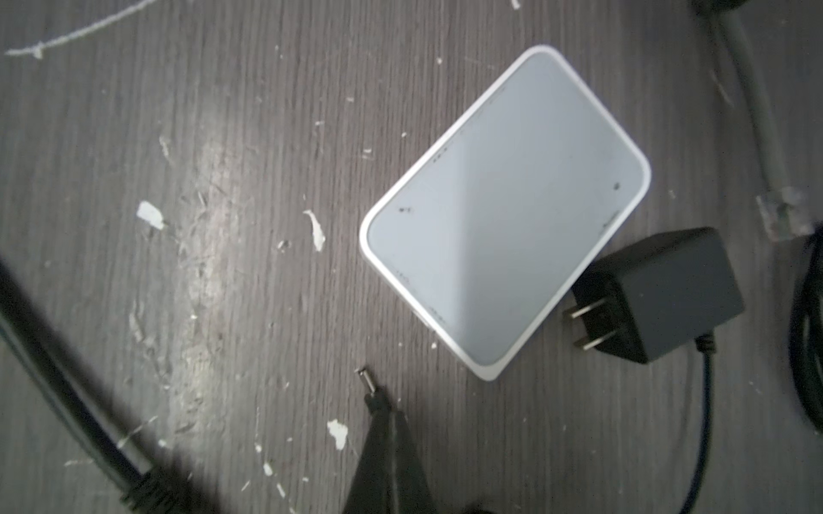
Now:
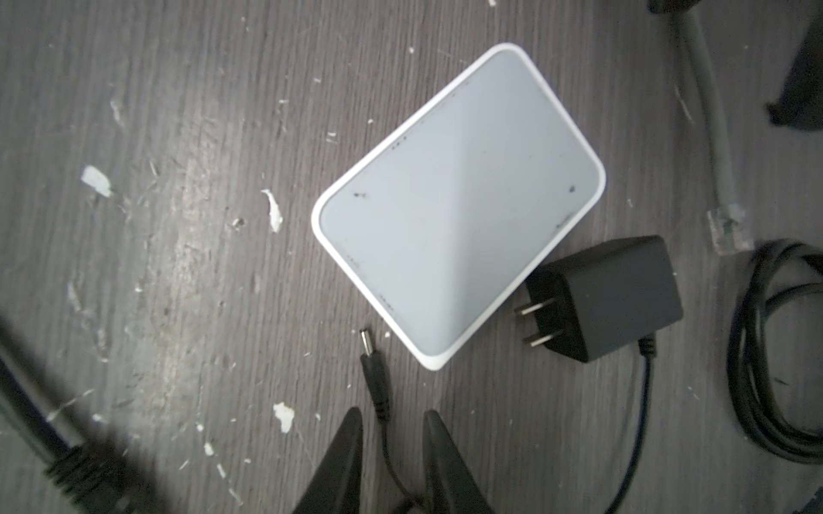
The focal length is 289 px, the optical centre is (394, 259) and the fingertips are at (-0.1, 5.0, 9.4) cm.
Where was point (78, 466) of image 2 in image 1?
[151, 492]
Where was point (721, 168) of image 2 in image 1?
[769, 151]
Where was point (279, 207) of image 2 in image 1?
[321, 226]
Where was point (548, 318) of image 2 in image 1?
[598, 319]
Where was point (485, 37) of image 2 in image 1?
[512, 39]
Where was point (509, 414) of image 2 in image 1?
[562, 420]
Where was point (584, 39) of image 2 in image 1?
[612, 32]
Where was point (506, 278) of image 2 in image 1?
[555, 283]
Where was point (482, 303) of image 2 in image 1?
[532, 310]
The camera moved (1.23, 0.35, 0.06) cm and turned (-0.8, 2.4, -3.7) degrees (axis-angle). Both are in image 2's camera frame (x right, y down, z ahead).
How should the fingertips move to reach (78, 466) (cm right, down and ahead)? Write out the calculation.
Match in image 1: (151, 492)
Lens distortion: small
Without the rotation = (151, 492) rotated by (0.8, -2.4, 3.7) degrees = (117, 477)
Shift in x = 117 − 78 = 39 px
Pixels from centre = 117 − 394 = -277 px
Depth = (focal length × move right − pixels from centre × move ahead) / shift = (289 × 1.23 − (-277) × 0.06) / 39 = (355.47 − (-16.62)) / 39 = 372.09 / 39 = 9.5 cm
Right of the camera ≈ -10.5 cm
Down from the camera ≈ 6.5 cm
From the fingertips = (right, down, depth) − fingertips = (-10.5, 6.5, 9.5) − (-0.1, 5.0, 9.4) = (-10.4, 1.5, 0.1) cm
Would the fingertips close on that exact spot? no
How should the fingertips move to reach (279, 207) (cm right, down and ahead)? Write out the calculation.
Match in image 1: (321, 226)
Lens distortion: small
Without the rotation = (321, 226) rotated by (0.8, -2.4, 3.7) degrees = (310, 216)
Shift in x = 310 − 279 = 31 px
Pixels from centre = 310 − 394 = -84 px
Depth = (focal length × move right − pixels from centre × move ahead) / shift = (289 × 1.23 − (-84) × 0.06) / 31 = (355.47 − (-5.04)) / 31 = 360.51 / 31 = 11.6 cm
Right of the camera = (x − centre x) × depth / focal length = (279 − 394) × 11.6 / 289 = -4.6 cm
Down from the camera = (y − centre y) × depth / focal length = (207 − 259) × 11.6 / 289 = -2.1 cm
From the fingertips = (right, down, depth) − fingertips = (-4.6, -2.1, 11.6) − (-0.1, 5.0, 9.4) = (-4.5, -7.1, 2.2) cm
Would the fingertips close on that exact spot? no
